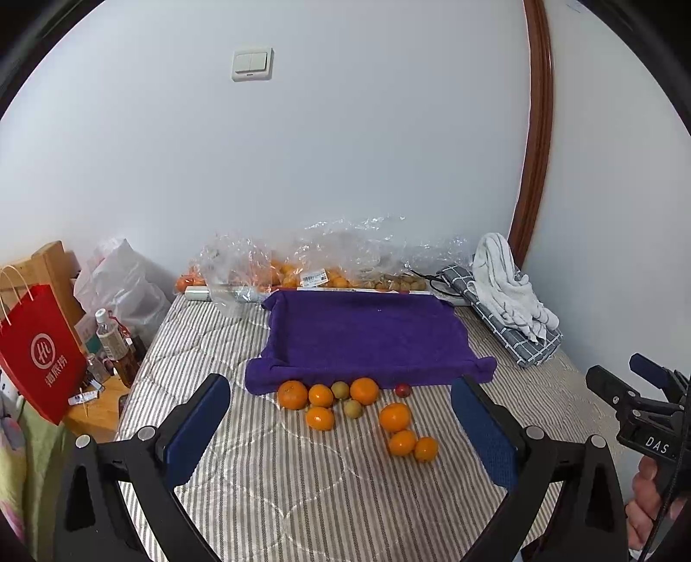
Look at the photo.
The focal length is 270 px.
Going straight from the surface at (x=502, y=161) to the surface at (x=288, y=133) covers 59.8 centimeters.
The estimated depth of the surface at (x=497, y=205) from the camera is 66.6 centimeters.
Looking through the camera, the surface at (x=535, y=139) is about 52.4 centimeters away.
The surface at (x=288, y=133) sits 49.7 centimeters from the camera.
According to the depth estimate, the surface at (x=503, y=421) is 7.0 centimeters from the camera.
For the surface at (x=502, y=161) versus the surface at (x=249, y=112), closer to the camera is the surface at (x=249, y=112).
